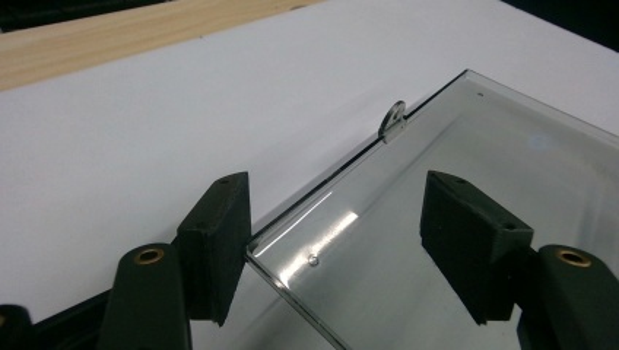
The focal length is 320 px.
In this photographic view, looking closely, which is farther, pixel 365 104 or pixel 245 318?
pixel 365 104

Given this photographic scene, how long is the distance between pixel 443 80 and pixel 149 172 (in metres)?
0.224

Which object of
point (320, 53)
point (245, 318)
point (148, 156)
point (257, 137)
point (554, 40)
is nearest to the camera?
point (245, 318)

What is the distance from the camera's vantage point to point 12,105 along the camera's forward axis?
0.157 m

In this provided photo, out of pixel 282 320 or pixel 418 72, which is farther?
pixel 418 72

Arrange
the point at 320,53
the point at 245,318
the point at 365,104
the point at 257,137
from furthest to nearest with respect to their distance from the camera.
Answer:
1. the point at 320,53
2. the point at 365,104
3. the point at 257,137
4. the point at 245,318

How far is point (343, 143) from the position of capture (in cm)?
18.5

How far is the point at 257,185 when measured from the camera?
0.505 feet

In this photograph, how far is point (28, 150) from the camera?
0.143 metres

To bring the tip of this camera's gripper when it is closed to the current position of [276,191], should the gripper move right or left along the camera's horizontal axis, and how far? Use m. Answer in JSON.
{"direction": "left", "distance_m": 0.026}

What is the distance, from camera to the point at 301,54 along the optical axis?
9.42 inches

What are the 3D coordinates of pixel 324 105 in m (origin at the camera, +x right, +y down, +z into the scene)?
(0.010, -0.045, 0.204)

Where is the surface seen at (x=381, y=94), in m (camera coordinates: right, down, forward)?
(0.051, -0.058, 0.226)

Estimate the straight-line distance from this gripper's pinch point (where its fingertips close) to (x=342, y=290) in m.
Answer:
0.042

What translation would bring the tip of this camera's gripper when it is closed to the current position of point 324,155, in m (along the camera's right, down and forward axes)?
(-0.001, -0.019, 0.062)

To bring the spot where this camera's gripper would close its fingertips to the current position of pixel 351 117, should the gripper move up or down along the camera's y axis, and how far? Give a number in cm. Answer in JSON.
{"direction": "up", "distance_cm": 4.4}

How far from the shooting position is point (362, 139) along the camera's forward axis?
0.191 m

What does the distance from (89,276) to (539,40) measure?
1.494ft

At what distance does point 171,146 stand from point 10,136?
7.0 cm

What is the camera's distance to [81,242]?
0.396ft

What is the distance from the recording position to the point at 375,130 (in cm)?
19.8

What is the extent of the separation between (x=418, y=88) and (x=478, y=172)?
83 millimetres

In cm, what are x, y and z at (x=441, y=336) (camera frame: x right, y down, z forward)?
(5.2, 6.4, 12.4)

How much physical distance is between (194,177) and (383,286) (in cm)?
9.8

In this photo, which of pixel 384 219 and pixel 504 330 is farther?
pixel 384 219

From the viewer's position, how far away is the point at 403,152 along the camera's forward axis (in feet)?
0.623

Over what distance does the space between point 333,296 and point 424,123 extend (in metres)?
0.139
